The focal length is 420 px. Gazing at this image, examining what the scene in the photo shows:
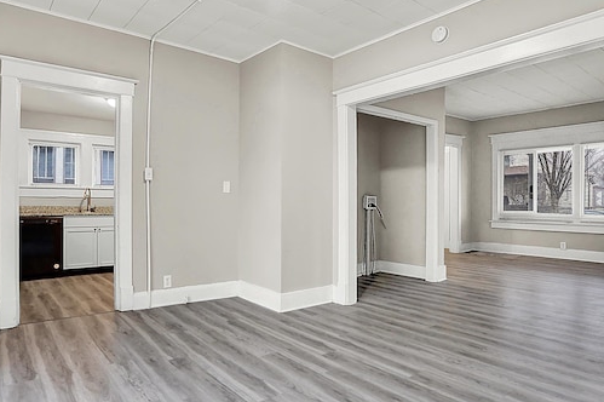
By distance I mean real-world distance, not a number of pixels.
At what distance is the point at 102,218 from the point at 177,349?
381 cm

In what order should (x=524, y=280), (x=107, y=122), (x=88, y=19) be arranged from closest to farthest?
(x=88, y=19)
(x=524, y=280)
(x=107, y=122)

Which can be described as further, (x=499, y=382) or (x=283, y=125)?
(x=283, y=125)

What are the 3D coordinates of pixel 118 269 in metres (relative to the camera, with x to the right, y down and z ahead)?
(-1.74, 0.65, 3.84)

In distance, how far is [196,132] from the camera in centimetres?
436

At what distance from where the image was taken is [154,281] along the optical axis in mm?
4054

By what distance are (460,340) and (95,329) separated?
9.56ft

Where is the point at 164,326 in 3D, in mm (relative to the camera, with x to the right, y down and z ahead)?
(-1171, 1059, 3475)

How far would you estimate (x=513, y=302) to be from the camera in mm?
4622

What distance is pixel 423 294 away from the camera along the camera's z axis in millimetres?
4885

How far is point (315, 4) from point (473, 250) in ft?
23.3

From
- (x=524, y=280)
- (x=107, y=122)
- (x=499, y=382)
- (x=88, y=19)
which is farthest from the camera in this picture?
(x=107, y=122)

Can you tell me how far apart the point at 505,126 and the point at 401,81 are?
18.7ft

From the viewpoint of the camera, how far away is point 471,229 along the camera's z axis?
29.8 feet

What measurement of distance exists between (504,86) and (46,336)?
255 inches

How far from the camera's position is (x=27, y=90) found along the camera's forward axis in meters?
5.19

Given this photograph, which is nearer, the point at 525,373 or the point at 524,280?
the point at 525,373

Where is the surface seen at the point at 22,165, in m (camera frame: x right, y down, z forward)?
(-4.40, -0.56, 6.29)

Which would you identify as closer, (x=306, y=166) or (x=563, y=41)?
(x=563, y=41)

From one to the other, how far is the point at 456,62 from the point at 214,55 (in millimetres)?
2469

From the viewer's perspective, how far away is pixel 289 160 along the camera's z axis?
4137 millimetres

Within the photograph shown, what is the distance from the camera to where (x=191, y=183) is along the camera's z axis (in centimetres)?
432

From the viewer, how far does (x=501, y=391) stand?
2.45m
